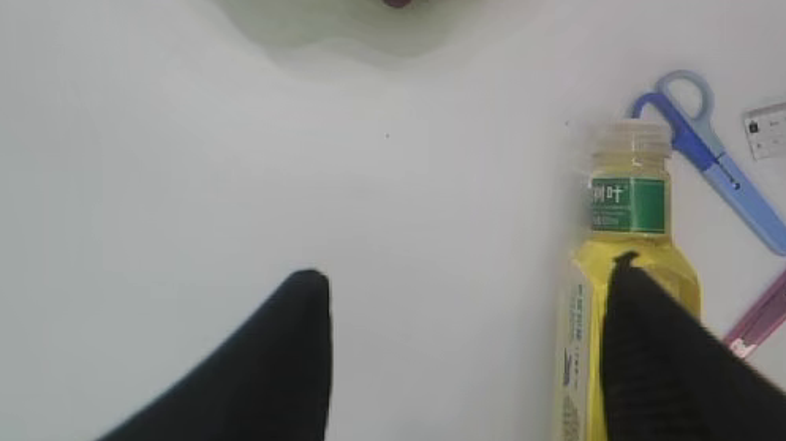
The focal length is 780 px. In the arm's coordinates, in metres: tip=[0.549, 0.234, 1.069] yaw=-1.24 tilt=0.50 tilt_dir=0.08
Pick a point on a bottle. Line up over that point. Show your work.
Bottle: pixel (631, 185)
Spot straight below the gripper: (386, 241)
Offset right in the picture ≈ 0.121 m
Offset up in the picture ≈ 0.030 m
Picture right, in the arm's axes = (cos(yaw), sin(yaw)) = (cos(-1.24), sin(-1.24)) = (0.325, -0.946)
Picture up, in the arm's axes = (-sin(yaw), cos(yaw)) = (0.946, 0.325)
Move = offset right × picture right + offset up × picture up = 0.121 × (0.325, -0.946) + 0.030 × (0.946, 0.325) = (0.068, -0.105) m
New position = tip + move = (0.549, 0.234) + (0.068, -0.105) = (0.617, 0.129) m
Distance to move = √(0.068² + (-0.105)²) = 0.125 m
Lined up to begin with (within 0.02 m)? 0.125 ≥ 0.02, so no
